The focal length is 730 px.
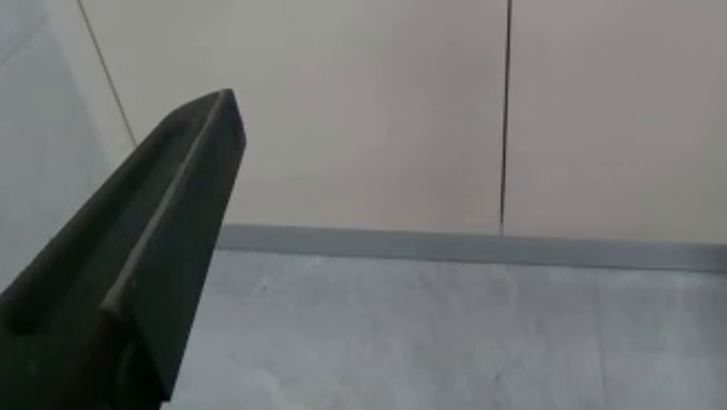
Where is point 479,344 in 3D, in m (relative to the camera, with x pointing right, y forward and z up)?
(0.146, 0.911, -0.172)

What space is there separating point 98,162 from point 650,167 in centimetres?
60.1

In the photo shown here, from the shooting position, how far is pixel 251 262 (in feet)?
3.364

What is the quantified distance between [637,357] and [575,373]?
0.265ft

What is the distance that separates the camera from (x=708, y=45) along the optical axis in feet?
2.089

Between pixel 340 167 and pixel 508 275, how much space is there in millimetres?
294

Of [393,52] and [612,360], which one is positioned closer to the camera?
[393,52]

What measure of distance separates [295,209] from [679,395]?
1.653 ft

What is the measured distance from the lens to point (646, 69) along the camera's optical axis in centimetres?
66.9

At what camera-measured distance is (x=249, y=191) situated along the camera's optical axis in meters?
0.871

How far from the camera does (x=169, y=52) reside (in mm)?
734

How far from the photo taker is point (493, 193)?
0.829m

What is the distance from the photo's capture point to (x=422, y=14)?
66.1cm

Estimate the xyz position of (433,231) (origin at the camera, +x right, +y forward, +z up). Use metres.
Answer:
(0.086, 0.886, -0.031)

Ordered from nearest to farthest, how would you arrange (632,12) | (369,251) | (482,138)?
(632,12) < (482,138) < (369,251)

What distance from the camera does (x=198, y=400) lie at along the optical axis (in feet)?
2.968

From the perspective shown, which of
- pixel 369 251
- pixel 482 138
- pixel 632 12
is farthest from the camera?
pixel 369 251

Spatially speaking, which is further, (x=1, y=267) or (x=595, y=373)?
(x=595, y=373)

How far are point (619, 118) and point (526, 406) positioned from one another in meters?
0.357

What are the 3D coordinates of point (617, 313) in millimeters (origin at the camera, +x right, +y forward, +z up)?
(326, 913, -140)

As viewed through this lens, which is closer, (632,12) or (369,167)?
(632,12)

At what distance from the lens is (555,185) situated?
2.636 ft

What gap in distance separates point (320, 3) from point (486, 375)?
48.4 centimetres
